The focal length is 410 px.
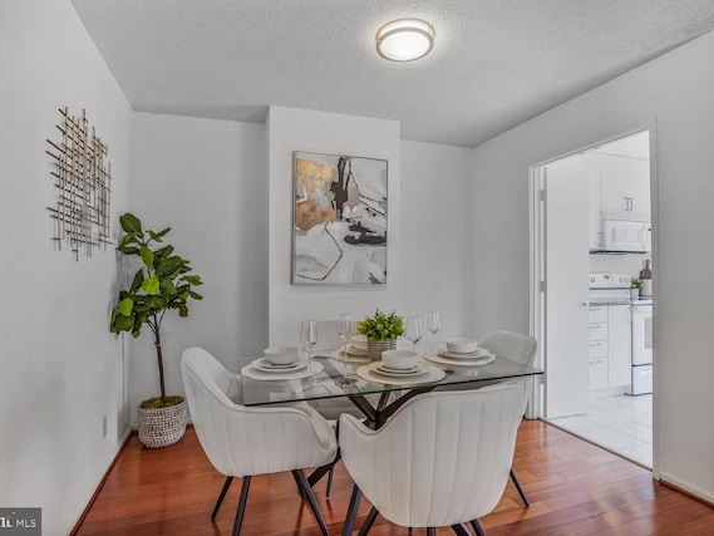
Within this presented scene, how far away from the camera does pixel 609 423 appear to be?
333 cm

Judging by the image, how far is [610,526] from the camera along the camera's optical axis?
1975 mm

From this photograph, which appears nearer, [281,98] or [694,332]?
[694,332]

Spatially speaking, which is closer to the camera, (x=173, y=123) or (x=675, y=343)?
(x=675, y=343)

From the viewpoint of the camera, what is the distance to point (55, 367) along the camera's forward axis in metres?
1.72

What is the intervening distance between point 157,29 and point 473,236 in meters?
3.16

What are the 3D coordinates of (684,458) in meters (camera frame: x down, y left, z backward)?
(1.07, -1.83, -2.29)

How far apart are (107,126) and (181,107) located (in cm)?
74

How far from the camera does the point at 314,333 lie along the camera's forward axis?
202 cm

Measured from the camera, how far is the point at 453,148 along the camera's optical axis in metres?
4.15

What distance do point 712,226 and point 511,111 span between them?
5.33 feet

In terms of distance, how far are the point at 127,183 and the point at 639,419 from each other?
4538 millimetres

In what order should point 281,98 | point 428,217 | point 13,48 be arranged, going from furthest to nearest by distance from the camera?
1. point 428,217
2. point 281,98
3. point 13,48

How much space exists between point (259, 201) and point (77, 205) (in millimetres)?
1606

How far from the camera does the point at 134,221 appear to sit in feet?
9.37

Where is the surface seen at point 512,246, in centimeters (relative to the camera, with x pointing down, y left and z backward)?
(-19, -138, -364)

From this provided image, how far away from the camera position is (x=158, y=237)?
2906 mm

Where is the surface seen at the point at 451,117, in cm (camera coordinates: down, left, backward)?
(-124, -78, -337)

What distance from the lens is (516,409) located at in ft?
4.44

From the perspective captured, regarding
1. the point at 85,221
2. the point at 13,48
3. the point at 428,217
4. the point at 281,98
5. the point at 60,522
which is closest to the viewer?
the point at 13,48

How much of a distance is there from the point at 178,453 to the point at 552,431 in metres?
2.75

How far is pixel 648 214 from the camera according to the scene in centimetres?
444

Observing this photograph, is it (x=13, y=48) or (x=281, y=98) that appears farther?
(x=281, y=98)
